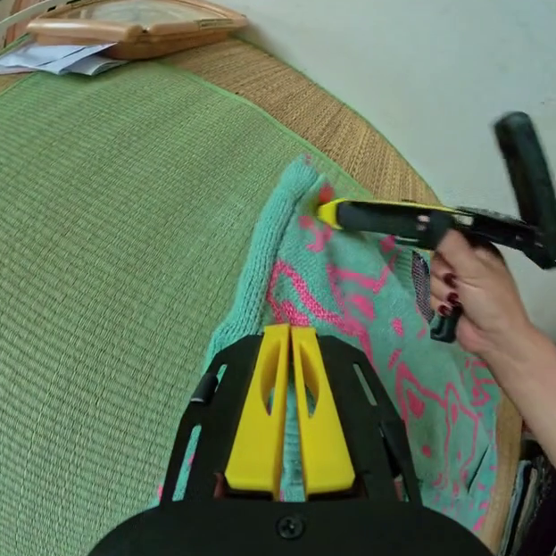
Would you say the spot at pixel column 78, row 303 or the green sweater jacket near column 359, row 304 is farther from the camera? The green sweater jacket near column 359, row 304.
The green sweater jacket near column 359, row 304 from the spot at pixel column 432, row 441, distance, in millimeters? It's about 195 mm.
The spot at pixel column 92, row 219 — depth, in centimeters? It's roughly 20.1 cm from the lens.
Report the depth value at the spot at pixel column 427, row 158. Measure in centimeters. Estimated at 58.4 cm.
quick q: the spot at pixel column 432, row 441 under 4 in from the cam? Nope
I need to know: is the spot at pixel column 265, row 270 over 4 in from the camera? Yep
